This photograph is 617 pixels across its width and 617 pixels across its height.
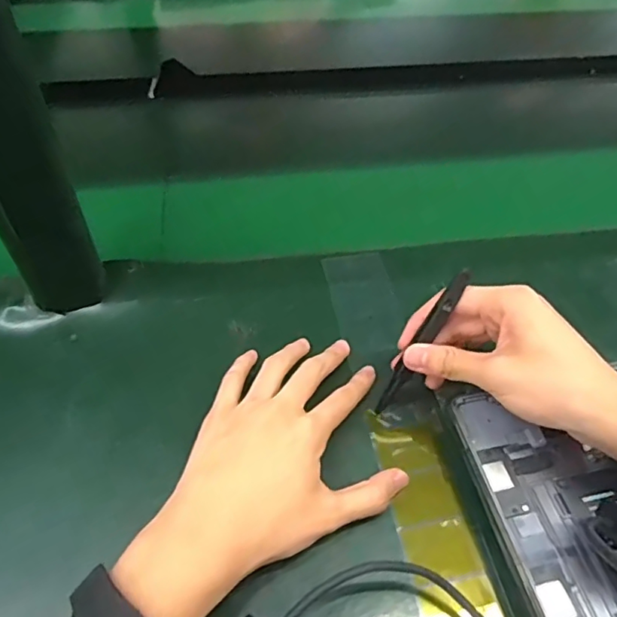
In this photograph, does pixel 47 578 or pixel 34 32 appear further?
pixel 34 32

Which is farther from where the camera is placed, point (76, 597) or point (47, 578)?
point (47, 578)

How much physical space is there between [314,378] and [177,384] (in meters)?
0.100

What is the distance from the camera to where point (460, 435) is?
0.331 meters

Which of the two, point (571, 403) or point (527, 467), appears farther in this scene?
point (527, 467)

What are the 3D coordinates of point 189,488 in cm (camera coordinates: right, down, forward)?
(-6.5, 9.9, 29.3)

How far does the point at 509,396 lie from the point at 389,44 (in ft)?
2.779

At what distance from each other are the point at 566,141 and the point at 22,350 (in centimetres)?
76.8

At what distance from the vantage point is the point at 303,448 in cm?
31.1

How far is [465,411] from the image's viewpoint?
1.117ft

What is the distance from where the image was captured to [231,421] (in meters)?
0.324

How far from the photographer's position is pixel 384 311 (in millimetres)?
424

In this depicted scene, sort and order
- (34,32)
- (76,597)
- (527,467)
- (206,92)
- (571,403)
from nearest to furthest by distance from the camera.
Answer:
(76,597) < (571,403) < (527,467) < (206,92) < (34,32)

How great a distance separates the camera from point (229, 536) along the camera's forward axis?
276mm

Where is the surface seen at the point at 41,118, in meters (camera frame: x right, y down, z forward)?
(-0.163, -0.116, 0.327)

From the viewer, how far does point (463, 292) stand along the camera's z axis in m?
0.336

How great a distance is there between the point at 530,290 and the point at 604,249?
21.1 centimetres

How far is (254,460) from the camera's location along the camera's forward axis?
0.978 feet

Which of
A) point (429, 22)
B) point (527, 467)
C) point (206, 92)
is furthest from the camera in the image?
point (429, 22)

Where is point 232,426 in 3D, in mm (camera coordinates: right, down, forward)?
(-45, 70, 320)

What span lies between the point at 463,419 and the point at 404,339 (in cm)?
6.2

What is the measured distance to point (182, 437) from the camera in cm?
35.4

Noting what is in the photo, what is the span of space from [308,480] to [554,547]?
139 millimetres
